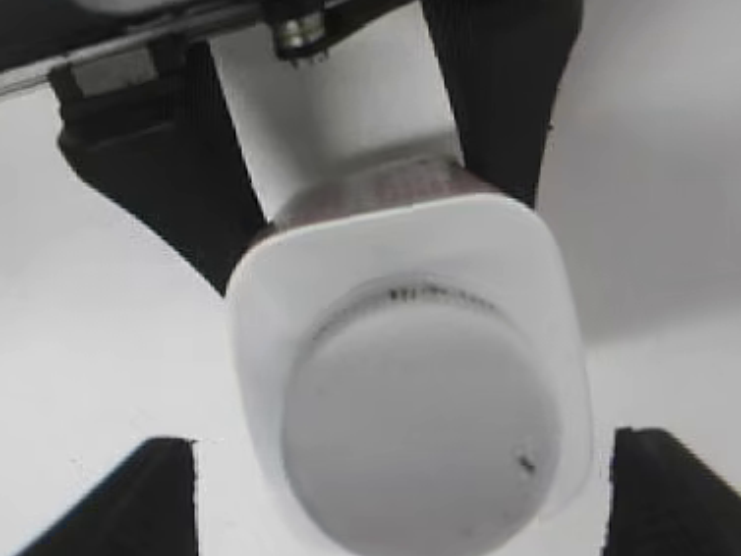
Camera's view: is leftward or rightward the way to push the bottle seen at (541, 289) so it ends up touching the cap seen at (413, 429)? leftward
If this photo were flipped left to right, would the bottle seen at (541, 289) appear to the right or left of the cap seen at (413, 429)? left
